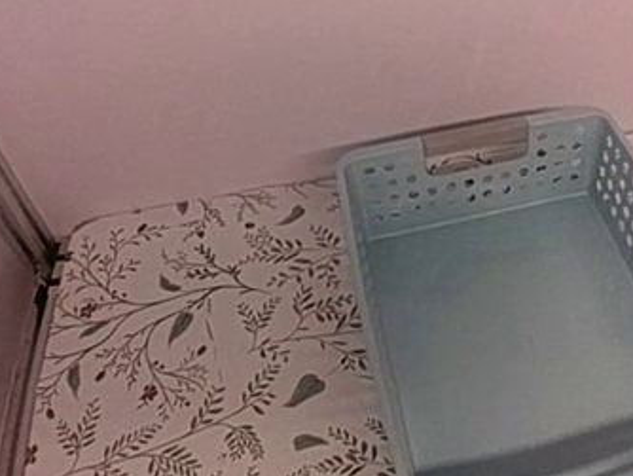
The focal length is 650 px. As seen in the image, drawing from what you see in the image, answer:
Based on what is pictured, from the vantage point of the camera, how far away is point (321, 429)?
16.35 inches

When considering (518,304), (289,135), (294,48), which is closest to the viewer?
(518,304)

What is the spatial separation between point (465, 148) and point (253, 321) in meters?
0.203

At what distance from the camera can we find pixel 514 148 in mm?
461

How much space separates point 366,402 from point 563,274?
6.87 inches

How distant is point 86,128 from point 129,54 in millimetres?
85

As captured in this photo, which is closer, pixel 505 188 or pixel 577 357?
pixel 577 357

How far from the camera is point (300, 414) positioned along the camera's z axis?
1.396 ft

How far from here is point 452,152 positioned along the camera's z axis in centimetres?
46.0

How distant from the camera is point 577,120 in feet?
1.464

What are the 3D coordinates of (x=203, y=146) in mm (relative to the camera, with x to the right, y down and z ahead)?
(-97, -77, 544)

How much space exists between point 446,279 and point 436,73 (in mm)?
165

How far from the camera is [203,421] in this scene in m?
0.435

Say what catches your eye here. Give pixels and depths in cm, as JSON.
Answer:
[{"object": "light blue plastic basket", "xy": [374, 319], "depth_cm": 38.1}]

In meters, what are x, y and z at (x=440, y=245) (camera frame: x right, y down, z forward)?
(0.096, 0.006, 0.493)

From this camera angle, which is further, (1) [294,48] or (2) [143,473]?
(1) [294,48]

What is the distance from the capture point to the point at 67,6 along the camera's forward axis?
1.437ft

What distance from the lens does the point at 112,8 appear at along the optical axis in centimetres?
44.3
